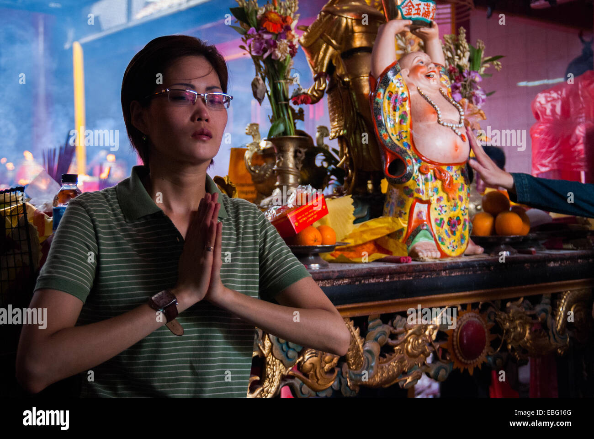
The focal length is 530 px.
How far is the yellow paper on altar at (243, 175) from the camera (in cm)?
202.7
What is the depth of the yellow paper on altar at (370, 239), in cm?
159.3
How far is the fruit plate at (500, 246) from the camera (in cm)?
182.1
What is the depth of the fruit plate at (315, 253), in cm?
135.6
